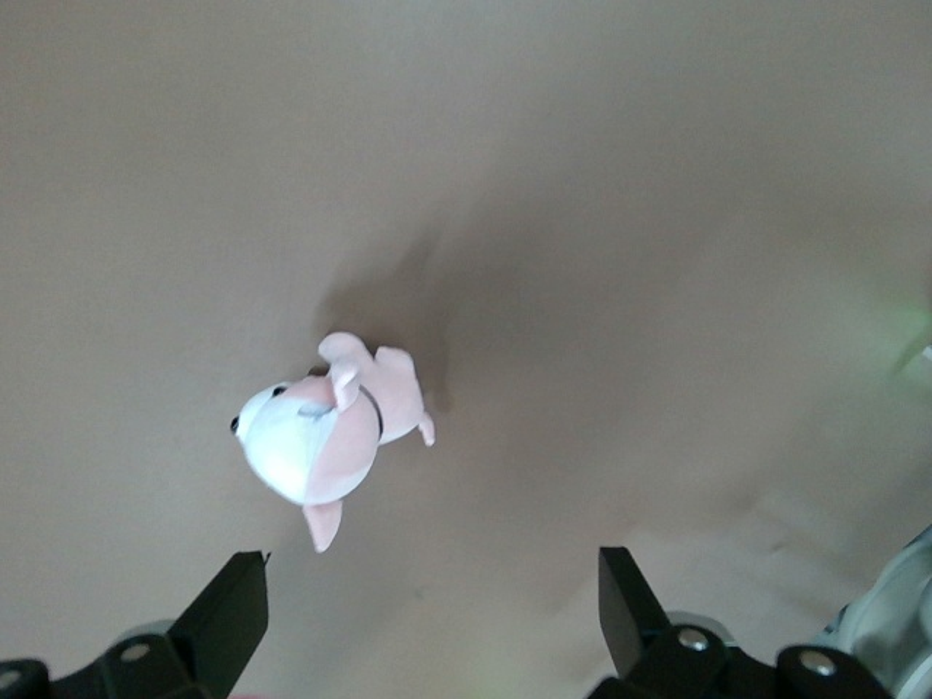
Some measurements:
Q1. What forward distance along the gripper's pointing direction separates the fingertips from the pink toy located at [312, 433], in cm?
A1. That'd be 25.9 cm.

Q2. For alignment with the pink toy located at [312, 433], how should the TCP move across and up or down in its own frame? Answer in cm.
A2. The alignment correction needed for the pink toy located at [312, 433] in the gripper frame is 10.5 cm left and 3.1 cm down.

